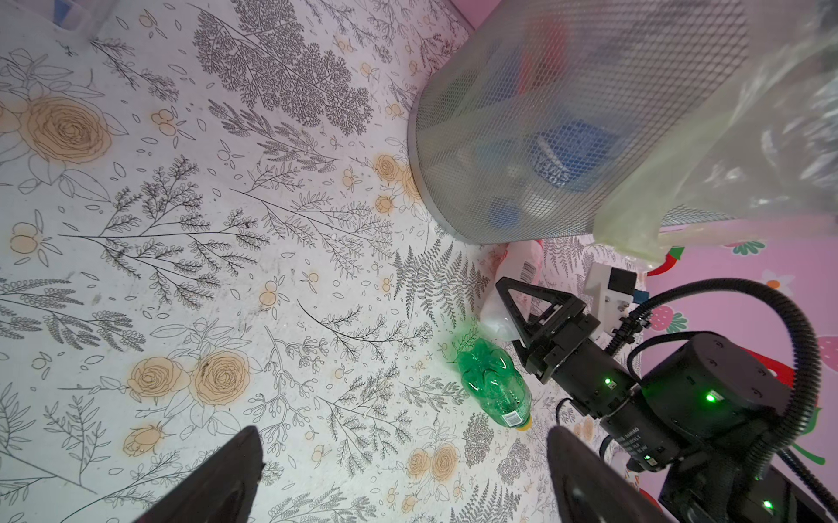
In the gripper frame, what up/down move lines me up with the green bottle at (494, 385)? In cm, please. 15.1 cm down
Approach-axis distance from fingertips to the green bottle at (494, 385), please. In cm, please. 16.8 cm
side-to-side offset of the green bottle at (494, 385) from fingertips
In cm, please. 9.6 cm right
